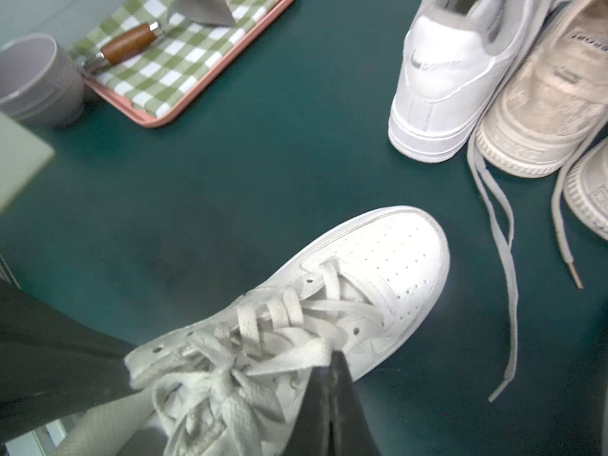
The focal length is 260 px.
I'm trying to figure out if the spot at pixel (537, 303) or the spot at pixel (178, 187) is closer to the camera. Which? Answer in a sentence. Checking the spot at pixel (537, 303) against the spot at pixel (178, 187), the one with less depth is the spot at pixel (537, 303).
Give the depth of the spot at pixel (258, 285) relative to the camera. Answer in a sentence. The spot at pixel (258, 285) is at a depth of 24 cm.
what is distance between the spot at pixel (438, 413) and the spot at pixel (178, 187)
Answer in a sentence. The spot at pixel (178, 187) lies at a distance from the spot at pixel (438, 413) of about 31 cm.
